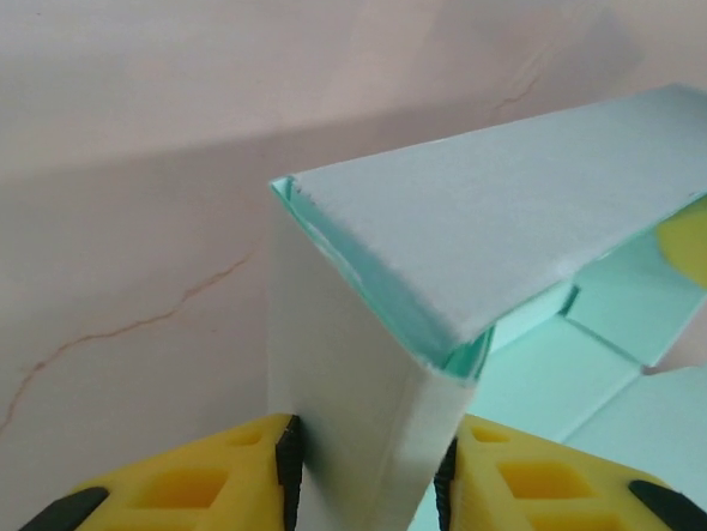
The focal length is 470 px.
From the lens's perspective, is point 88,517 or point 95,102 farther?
point 95,102

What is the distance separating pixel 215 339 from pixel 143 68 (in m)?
0.118

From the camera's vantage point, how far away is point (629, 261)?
0.175m

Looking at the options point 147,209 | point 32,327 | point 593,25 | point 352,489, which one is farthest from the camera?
point 593,25

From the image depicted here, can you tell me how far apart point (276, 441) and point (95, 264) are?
10.4cm

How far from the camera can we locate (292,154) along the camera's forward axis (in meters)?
0.197

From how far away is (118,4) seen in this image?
0.201 meters

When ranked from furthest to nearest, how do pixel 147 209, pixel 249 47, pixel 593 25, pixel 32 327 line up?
1. pixel 593 25
2. pixel 249 47
3. pixel 147 209
4. pixel 32 327

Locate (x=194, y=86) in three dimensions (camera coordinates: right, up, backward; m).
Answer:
(-0.066, 0.074, -0.195)

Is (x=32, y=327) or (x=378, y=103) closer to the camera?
(x=32, y=327)

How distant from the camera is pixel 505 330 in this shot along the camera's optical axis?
7.26 inches

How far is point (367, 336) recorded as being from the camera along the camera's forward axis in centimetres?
6.2

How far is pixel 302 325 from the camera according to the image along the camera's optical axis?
0.077 meters

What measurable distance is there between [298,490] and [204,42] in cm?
19.2

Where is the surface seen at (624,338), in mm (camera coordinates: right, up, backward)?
(112, -30, -192)

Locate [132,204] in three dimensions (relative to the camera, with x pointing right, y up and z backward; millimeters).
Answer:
(-76, 21, -162)

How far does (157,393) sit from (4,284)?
0.180 feet

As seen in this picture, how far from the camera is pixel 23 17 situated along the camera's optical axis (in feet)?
0.596

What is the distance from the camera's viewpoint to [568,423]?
0.177m

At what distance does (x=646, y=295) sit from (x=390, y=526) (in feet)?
0.487

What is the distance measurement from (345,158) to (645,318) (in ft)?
0.454

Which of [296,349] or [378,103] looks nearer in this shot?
[296,349]

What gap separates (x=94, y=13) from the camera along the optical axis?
0.194 meters
